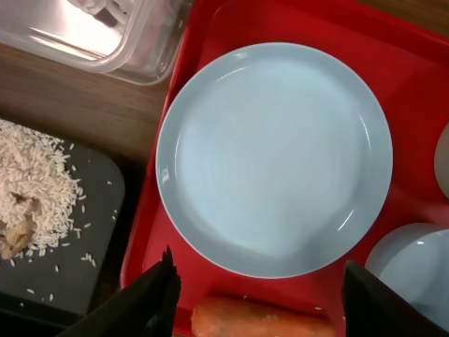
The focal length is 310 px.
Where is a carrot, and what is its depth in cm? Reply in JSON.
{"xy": [225, 317], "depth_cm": 24.7}
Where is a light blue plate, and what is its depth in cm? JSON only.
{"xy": [275, 157], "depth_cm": 25.5}
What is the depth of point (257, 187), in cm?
25.9
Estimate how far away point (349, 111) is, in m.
0.25
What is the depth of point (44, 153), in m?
0.24
